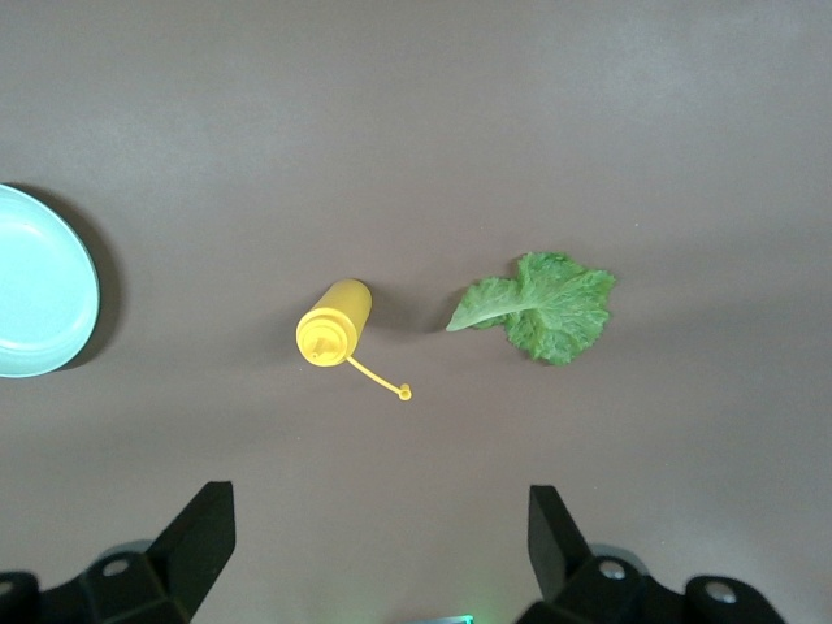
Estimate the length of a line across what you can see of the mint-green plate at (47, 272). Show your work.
Physical size: about 16.7 cm
Edges: (50, 209), (50, 371)
Size in the image = 371 - 209 = 162 px
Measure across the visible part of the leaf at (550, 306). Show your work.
Physical size: about 13.9 cm
Edges: (478, 283), (604, 324)
Size in the image = sqrt((604 - 478)^2 + (324 - 283)^2) = 133 px
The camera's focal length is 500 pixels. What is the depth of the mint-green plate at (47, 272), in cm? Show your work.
Depth = focal length * physical size / size in the image = 500 * 16.7 / 162 = 51.5 cm
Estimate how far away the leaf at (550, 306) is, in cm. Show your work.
Depth = focal length * physical size / size in the image = 500 * 13.9 / 133 = 52.3 cm
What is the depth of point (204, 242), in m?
0.509
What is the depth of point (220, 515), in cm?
14.0
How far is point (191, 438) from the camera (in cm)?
56.6
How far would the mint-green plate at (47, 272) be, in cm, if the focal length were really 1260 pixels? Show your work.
Depth = focal length * physical size / size in the image = 1260 * 16.7 / 162 = 129.9 cm
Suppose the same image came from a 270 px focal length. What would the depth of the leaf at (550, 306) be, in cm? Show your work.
Depth = focal length * physical size / size in the image = 270 * 13.9 / 133 = 28.2 cm
